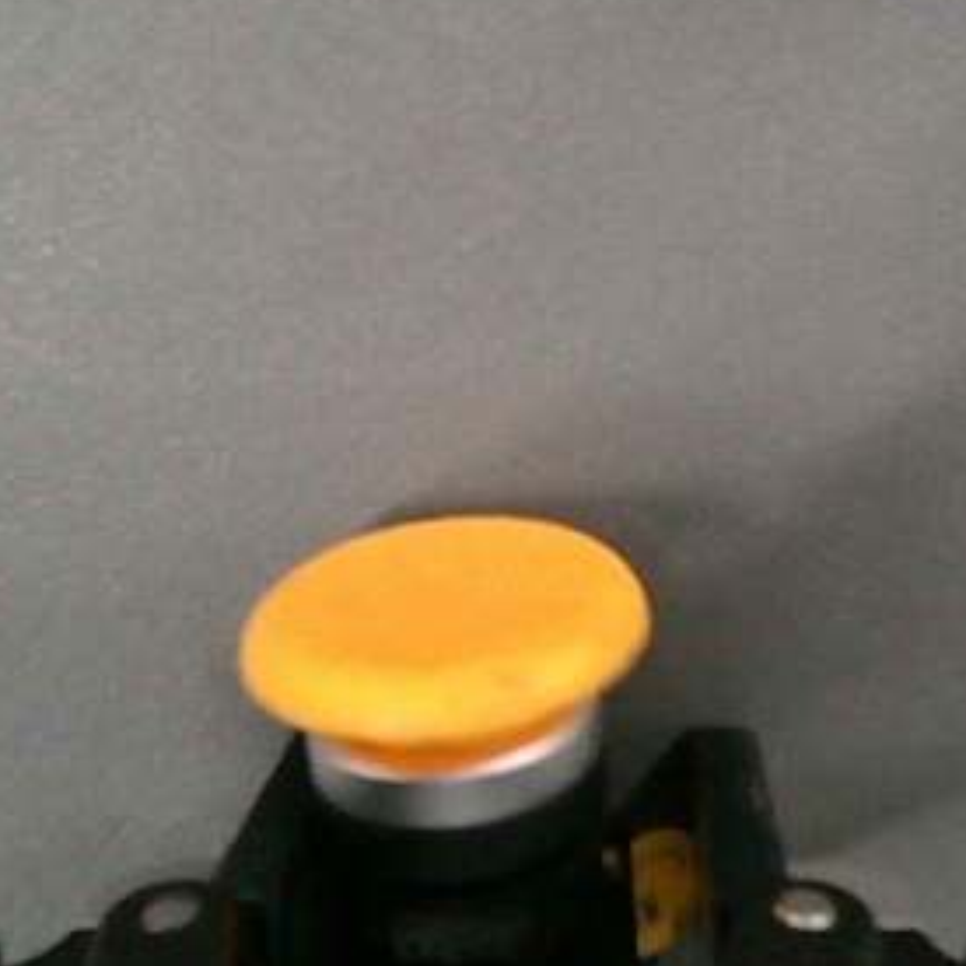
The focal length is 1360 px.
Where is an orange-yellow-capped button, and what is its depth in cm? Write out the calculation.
Position in the image: (428, 645)
Opposite edges: (259, 703), (634, 578)
Size in the image = √((634 − 259)² + (703 − 578)²) = 395 px
Actual size ≈ 3.9 cm
Depth = focal length × actual size / size in the image = 1360 × 3.9 / 395 = 13.4 cm
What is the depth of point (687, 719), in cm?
15.8
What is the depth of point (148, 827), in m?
0.160
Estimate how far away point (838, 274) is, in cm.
14.7
